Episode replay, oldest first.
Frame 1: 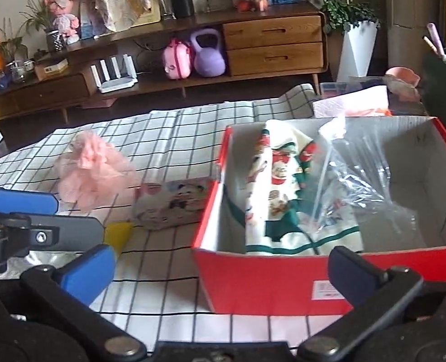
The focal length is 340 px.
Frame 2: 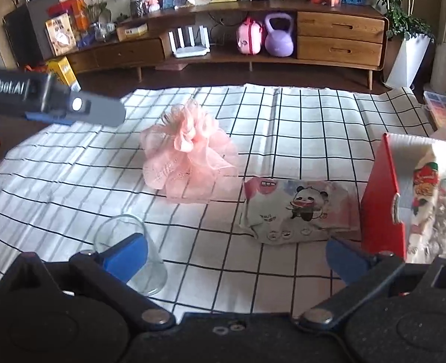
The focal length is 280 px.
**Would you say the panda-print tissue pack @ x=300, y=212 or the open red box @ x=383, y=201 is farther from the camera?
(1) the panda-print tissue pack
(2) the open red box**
1

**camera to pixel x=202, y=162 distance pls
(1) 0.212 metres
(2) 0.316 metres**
2

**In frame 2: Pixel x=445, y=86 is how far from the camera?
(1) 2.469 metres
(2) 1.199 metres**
2

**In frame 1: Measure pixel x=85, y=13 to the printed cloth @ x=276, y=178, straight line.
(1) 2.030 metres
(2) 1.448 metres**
1

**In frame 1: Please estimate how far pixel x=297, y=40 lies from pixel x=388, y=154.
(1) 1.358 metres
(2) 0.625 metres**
1

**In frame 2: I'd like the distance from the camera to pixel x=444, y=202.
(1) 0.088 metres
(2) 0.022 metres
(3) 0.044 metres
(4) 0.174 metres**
4

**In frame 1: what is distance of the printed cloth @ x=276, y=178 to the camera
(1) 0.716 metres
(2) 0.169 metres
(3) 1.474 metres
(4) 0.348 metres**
4

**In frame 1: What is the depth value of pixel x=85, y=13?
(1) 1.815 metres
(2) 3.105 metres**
1

